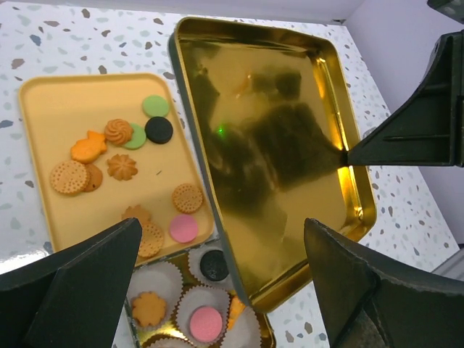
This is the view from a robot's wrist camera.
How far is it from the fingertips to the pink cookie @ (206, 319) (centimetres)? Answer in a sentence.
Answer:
From the fingertips, the distance to the pink cookie @ (206, 319) comes to 29.7 centimeters.
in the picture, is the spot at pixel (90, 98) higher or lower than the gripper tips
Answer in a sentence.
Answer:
In the picture, the spot at pixel (90, 98) appears higher than the gripper tips.
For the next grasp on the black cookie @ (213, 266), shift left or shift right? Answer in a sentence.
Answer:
From the hand's current position, the black cookie @ (213, 266) is to the left.
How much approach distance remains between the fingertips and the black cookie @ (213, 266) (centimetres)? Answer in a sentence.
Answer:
Measured along the approach axis, the fingertips are short of the black cookie @ (213, 266) by 10.0 centimeters.
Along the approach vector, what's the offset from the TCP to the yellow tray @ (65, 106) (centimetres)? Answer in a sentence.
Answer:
To be level with the yellow tray @ (65, 106), the gripper must still advance 28.1 centimeters.
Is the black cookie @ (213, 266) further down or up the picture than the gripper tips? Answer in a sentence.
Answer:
In the picture, the black cookie @ (213, 266) appears further down.
